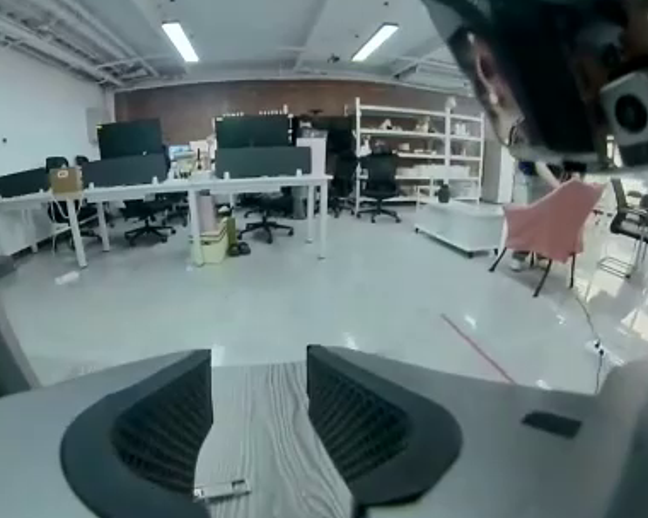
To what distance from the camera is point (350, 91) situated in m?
4.091

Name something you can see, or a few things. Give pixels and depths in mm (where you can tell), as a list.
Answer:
- pink chair (551,235)
- brown end wall (266,99): 3734 mm

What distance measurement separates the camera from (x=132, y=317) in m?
1.286

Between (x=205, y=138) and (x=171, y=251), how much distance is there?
2378 millimetres

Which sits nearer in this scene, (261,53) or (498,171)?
(261,53)

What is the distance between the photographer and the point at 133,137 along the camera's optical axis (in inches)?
61.70

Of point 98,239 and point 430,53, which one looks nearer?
point 98,239

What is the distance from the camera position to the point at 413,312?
1.620 metres

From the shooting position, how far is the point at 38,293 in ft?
4.076

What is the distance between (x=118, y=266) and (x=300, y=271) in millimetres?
1658

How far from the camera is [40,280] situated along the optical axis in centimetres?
139.8

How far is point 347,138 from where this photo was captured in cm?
425.9

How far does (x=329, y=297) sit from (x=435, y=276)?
94.5cm

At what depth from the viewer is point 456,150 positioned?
16.479 ft

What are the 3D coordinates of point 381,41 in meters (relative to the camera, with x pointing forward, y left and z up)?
(2.631, -0.859, 2.665)

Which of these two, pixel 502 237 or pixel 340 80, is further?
pixel 340 80

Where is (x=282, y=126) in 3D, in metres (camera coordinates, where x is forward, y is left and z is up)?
(1.869, 0.301, 1.053)

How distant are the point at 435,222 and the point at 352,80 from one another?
3055 mm
